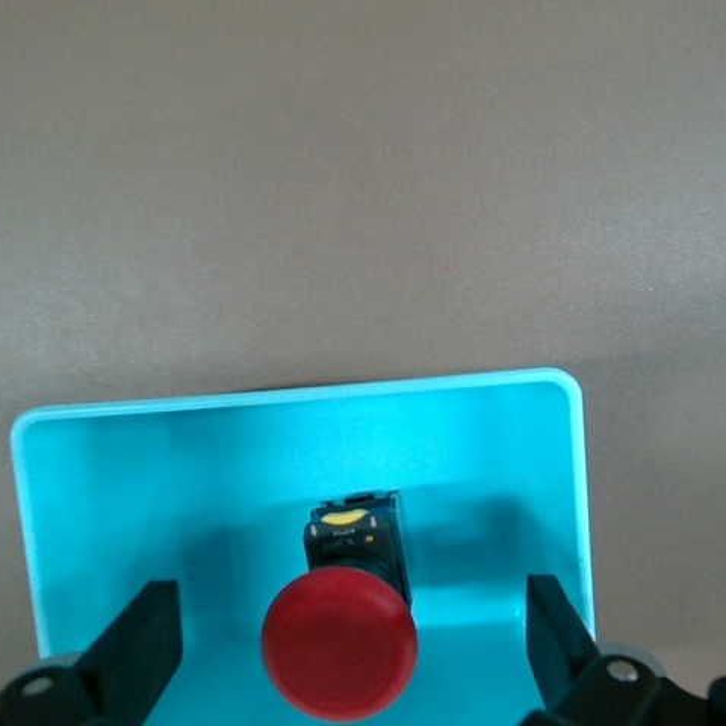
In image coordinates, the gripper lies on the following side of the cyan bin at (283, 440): right.
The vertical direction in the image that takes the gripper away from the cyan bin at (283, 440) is down.
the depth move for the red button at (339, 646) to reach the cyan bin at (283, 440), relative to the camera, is farther
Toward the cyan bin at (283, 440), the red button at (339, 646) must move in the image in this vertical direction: up.
